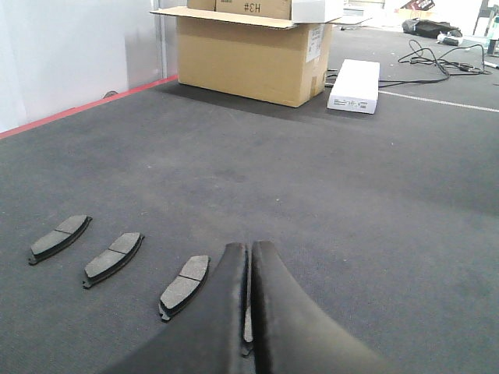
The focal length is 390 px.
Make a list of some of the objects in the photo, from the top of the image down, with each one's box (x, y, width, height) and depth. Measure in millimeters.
1. brown cardboard box: [154, 7, 177, 100]; 1135 mm
2. black cable: [379, 39, 112, 49]; 1996 mm
3. white box: [327, 59, 53, 55]; 1228 mm

